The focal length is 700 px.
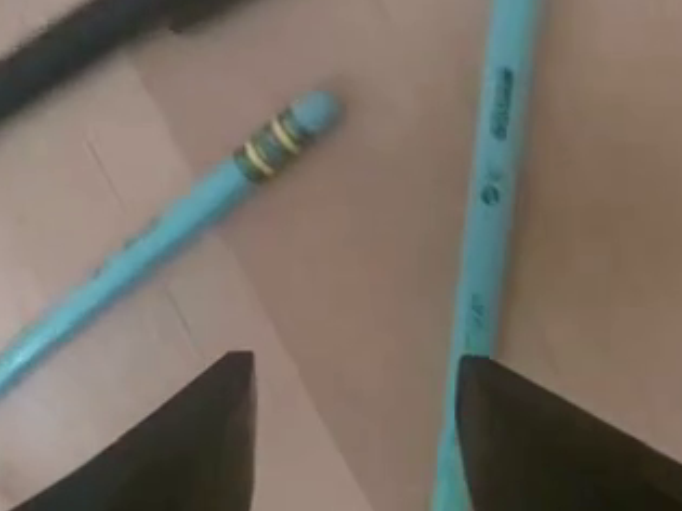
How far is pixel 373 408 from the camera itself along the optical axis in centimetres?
14.0

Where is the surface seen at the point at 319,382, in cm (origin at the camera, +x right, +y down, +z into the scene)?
(-0.5, 2.6, 14.2)

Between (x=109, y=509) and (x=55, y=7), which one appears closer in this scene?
(x=109, y=509)

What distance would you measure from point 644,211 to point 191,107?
0.268 ft

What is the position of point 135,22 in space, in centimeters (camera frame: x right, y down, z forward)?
(-3.7, -4.2, 12.5)

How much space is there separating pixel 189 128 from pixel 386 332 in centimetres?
5.4

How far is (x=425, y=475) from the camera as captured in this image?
14.1 cm

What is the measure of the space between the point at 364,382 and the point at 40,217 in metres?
0.078

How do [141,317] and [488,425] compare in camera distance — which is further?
[141,317]

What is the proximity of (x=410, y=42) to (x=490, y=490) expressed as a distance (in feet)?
0.237

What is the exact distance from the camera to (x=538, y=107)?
0.117m

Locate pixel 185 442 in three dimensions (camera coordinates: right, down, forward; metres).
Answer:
(-0.016, 0.020, 0.072)

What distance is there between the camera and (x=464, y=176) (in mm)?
123

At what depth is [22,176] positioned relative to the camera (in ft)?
0.478

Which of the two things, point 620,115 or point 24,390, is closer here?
point 620,115

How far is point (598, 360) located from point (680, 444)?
0.021 m

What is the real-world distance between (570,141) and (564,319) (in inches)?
1.22

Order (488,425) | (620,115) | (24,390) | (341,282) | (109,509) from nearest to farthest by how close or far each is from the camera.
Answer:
(109,509) < (488,425) < (620,115) < (341,282) < (24,390)

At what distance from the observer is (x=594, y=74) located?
11.4 cm

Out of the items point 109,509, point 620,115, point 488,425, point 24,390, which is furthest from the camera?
point 24,390

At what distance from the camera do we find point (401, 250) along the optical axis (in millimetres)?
130

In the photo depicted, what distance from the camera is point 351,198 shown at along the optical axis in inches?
5.09

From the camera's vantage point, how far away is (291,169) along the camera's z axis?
0.428 feet
